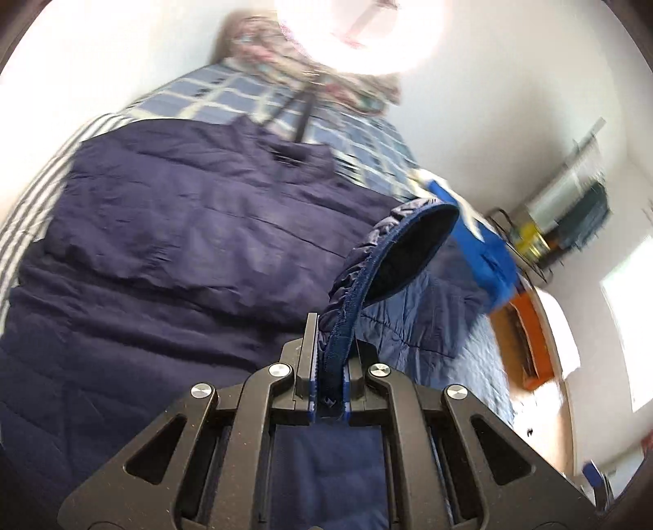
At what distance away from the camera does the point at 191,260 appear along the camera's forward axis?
22.9cm

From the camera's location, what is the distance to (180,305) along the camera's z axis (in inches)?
7.90

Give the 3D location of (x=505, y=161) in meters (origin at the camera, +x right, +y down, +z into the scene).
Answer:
(1.477, -0.814, 1.582)

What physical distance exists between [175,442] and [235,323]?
0.183 metres

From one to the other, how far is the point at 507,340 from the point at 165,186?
1788 millimetres

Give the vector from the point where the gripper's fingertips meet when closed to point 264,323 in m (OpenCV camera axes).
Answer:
(-0.063, 0.029, 0.106)

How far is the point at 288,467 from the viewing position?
144 mm

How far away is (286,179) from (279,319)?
26.0 cm

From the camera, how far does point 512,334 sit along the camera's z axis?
1.322m

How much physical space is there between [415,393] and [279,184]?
0.383m

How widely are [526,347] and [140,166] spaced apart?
7.006 feet

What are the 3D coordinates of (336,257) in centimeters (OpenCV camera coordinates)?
(1.2, -0.3, 34.4)

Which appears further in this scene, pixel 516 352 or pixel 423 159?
pixel 423 159

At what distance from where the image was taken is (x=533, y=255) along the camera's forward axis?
1.873 m

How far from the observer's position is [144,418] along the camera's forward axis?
122 millimetres

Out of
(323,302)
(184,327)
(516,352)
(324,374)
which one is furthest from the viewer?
(516,352)

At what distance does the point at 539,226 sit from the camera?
5.399 ft

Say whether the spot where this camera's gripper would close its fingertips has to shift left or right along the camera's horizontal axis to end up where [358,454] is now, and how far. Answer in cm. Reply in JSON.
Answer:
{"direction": "right", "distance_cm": 2.9}

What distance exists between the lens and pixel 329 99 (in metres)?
0.898

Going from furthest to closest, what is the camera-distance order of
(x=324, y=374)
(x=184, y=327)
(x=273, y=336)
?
1. (x=273, y=336)
2. (x=184, y=327)
3. (x=324, y=374)

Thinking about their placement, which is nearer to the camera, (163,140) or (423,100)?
(163,140)

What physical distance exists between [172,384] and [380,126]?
4.419ft

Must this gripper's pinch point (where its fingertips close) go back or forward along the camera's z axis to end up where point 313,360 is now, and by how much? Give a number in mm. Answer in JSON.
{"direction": "back", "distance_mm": 49}

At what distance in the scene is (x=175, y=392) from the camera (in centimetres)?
14.8

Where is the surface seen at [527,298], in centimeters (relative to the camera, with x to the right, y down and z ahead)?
(146.3, 28.7, 138.5)

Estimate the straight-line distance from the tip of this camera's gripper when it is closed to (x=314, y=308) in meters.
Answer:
0.137

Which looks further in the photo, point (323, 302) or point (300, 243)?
point (300, 243)
